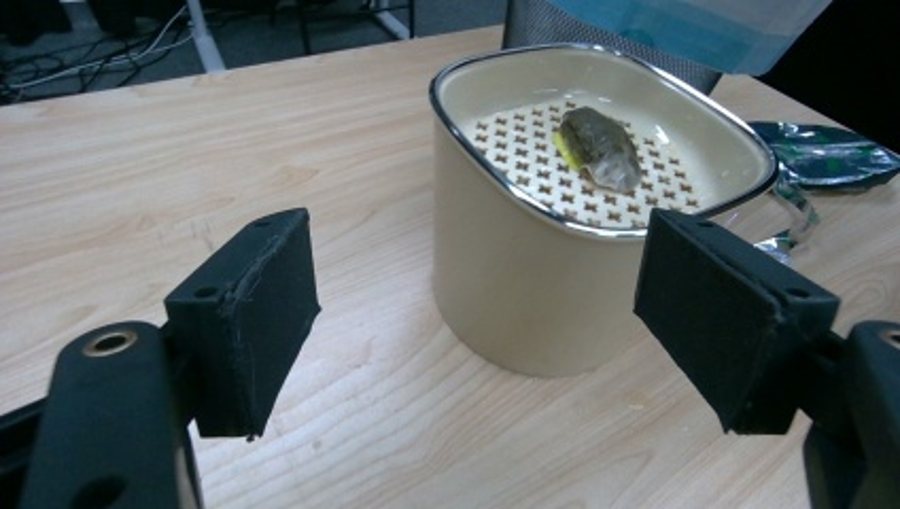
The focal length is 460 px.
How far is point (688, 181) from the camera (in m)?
0.236
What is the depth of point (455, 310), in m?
0.266
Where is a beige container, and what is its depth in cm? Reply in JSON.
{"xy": [538, 234], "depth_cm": 17.9}
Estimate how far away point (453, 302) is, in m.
0.265
